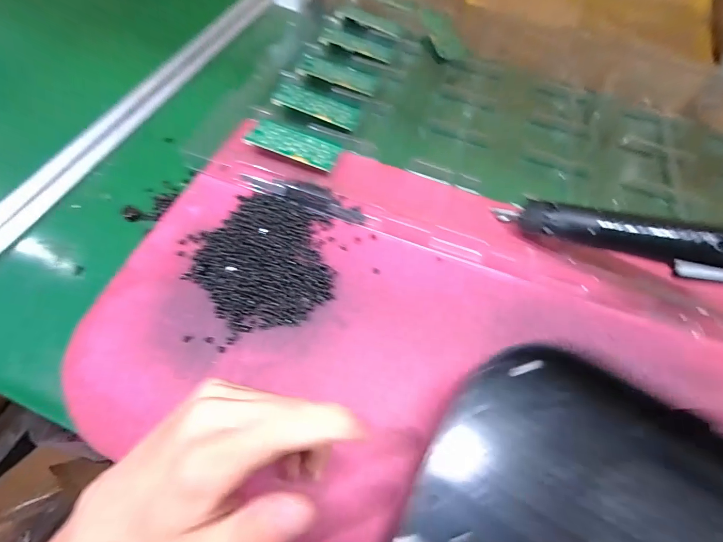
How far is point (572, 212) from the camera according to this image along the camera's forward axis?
1.004 ft

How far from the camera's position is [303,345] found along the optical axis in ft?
0.908

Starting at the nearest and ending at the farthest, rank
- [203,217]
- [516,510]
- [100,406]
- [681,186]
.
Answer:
[516,510], [100,406], [203,217], [681,186]

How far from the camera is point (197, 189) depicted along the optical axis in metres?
0.340

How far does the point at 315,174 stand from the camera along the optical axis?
1.149 feet

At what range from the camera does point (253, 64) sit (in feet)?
1.345

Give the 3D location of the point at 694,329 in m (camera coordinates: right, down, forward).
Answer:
(0.298, 0.053, 0.311)

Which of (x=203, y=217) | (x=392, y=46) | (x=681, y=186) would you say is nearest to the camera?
(x=203, y=217)

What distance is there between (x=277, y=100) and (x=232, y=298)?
236 mm

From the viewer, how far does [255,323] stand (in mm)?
283

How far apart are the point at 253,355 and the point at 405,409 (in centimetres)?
12.4

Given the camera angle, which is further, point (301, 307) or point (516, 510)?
point (301, 307)

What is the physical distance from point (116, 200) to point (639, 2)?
4.418ft

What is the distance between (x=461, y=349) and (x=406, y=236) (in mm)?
115

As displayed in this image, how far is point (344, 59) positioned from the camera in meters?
0.442

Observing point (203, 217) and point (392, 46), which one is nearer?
point (203, 217)

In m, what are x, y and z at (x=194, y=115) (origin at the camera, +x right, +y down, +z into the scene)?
(-0.182, -0.170, 0.379)

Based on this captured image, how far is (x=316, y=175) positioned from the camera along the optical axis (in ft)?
1.150

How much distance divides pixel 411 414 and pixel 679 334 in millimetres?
257

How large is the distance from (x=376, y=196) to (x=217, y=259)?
0.163m

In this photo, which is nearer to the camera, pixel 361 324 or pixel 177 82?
pixel 361 324

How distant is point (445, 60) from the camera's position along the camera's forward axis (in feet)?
1.550

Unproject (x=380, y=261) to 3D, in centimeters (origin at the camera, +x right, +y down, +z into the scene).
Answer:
(1.7, -0.9, 31.9)
